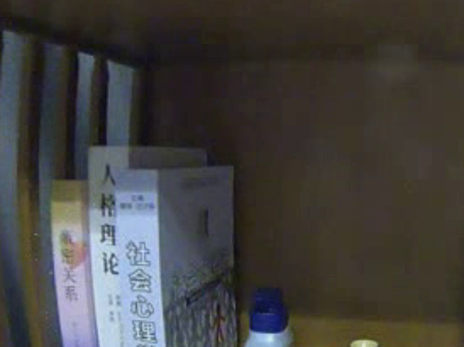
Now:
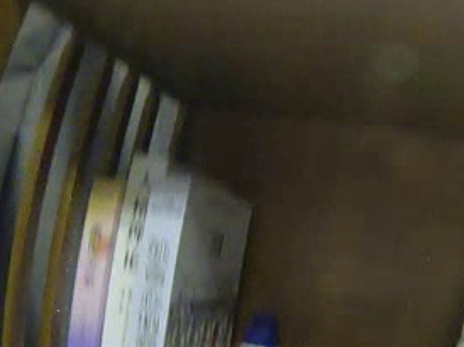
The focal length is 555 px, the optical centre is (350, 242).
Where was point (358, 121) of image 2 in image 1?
[333, 59]
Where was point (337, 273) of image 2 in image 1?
[338, 228]
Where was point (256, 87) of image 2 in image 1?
[211, 40]
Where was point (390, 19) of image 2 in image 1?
out of view
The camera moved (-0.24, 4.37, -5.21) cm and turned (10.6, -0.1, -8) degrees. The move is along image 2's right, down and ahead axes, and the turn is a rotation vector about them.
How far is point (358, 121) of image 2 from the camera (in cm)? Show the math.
In image 1: (333, 59)
Lens distortion: too large to triangulate
Depth by eye ≈ 56.4 cm
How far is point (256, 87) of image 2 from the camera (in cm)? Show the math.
In image 1: (211, 40)
Lens distortion: too large to triangulate
Depth by eye ≈ 49.3 cm
